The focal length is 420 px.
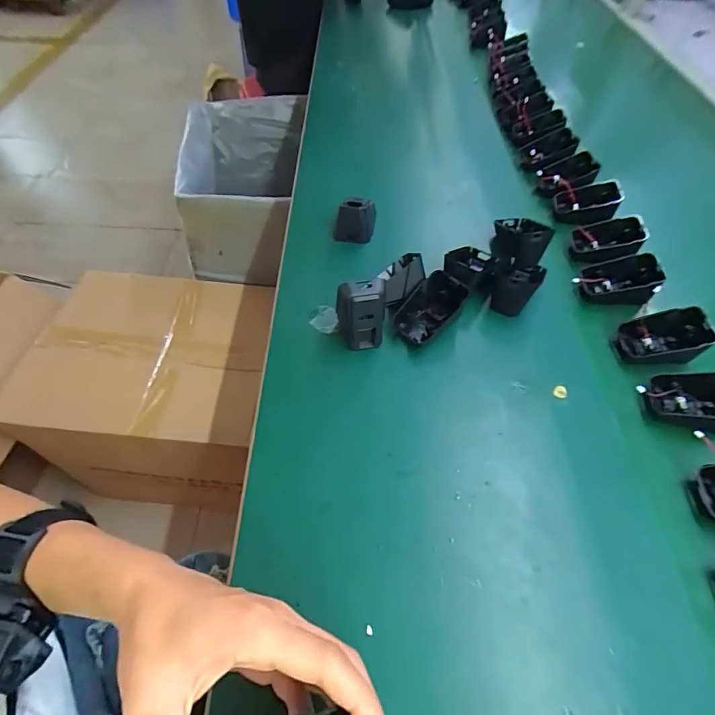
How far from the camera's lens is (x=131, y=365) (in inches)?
30.90

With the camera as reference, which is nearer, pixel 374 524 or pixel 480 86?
pixel 374 524

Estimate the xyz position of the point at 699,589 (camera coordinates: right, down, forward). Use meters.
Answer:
(0.230, 0.156, 0.284)

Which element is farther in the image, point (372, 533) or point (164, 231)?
point (164, 231)

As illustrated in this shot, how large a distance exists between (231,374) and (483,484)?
56.5cm

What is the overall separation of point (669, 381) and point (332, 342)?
294mm

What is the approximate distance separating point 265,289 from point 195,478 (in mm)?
400

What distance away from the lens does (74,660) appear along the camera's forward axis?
1.090 feet

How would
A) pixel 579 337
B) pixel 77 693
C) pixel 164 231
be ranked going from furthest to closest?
pixel 164 231
pixel 579 337
pixel 77 693

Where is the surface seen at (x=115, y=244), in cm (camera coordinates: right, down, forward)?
(-92.5, -43.1, 161.8)

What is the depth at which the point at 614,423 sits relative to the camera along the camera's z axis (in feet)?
1.162

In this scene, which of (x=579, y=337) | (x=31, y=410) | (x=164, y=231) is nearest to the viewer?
(x=579, y=337)

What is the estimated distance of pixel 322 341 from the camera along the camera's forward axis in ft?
1.310

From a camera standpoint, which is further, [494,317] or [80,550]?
[494,317]

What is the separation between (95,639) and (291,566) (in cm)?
20.1

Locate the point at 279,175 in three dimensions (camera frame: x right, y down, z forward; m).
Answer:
(-0.200, -0.466, 1.079)

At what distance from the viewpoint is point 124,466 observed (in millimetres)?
811

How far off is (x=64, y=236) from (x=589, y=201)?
1777 mm

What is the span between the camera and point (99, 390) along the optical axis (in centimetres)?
75.1

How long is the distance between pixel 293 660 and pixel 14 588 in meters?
0.196

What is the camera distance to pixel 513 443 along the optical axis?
33.8 centimetres

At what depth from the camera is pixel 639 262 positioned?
1.385 ft

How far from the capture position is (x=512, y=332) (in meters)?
0.404
